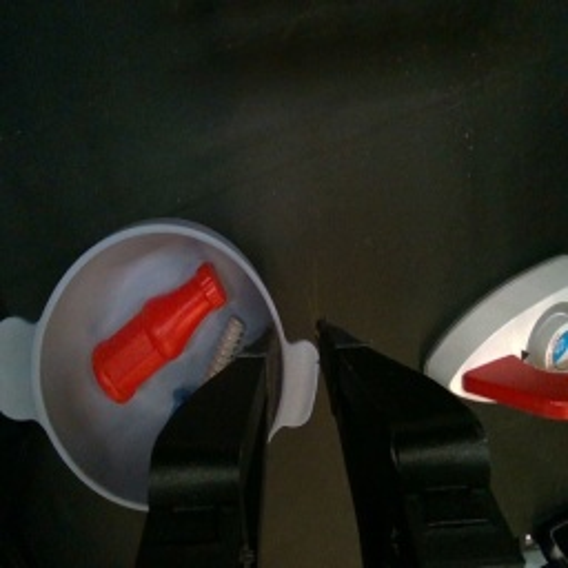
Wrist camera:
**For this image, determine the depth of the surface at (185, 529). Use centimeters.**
6.9 cm

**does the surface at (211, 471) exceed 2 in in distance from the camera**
yes

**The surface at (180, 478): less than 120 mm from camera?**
yes

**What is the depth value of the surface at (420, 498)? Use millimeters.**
71 mm

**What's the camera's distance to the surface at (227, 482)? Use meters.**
0.070 m

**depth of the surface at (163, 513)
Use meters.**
0.069 m

